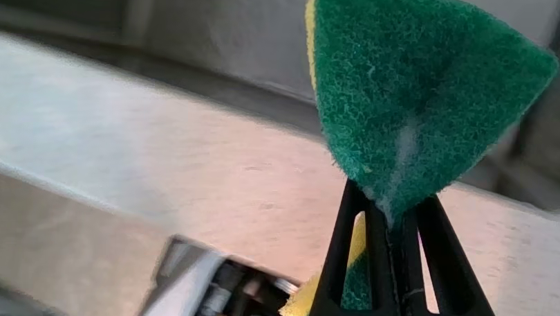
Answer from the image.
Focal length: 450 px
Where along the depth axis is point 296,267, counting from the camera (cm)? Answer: I'd estimate 31.5 centimeters.
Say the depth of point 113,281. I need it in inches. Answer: 57.9 inches from the camera.
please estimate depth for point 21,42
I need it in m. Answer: About 0.384 meters.
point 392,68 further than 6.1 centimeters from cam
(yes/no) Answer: yes
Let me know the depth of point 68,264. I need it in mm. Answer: Approximately 1523 millimeters.
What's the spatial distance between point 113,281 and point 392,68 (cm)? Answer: Around 153.4 centimeters.
